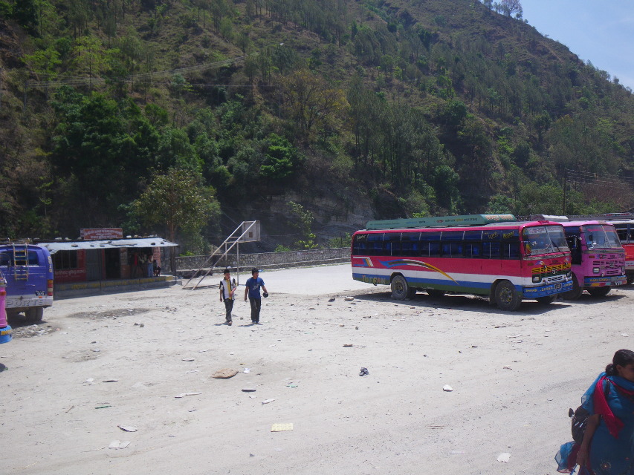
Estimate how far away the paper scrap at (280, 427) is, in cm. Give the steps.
Edge pixels: (270, 428), (293, 427)
Physical span ~ 30.4 cm
Apparent span = sqrt((293 - 270)**2 + (428 - 427)**2) = 23 px
Focal length ~ 510 px
Distance from the camera = focal length * physical span / apparent span = 510 * 30.4 / 23 = 674.1 cm
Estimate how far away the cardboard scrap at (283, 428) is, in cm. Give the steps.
Edge pixels: (270, 428), (293, 427)
Physical span ~ 30.2 cm
Apparent span = sqrt((293 - 270)**2 + (428 - 427)**2) = 23 px
Distance from the camera = focal length * physical span / apparent span = 510 * 30.2 / 23 = 669.7 cm
